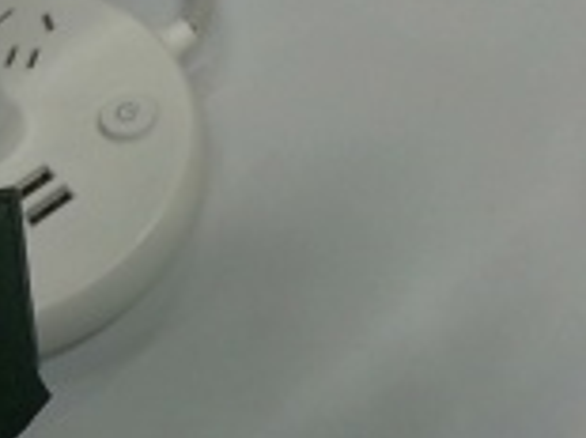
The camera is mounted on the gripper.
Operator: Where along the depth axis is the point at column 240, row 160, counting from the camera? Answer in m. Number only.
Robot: 0.261
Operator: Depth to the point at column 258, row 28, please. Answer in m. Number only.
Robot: 0.288
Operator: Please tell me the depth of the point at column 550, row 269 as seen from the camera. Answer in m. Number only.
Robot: 0.242
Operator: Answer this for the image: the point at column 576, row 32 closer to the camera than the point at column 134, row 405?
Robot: no
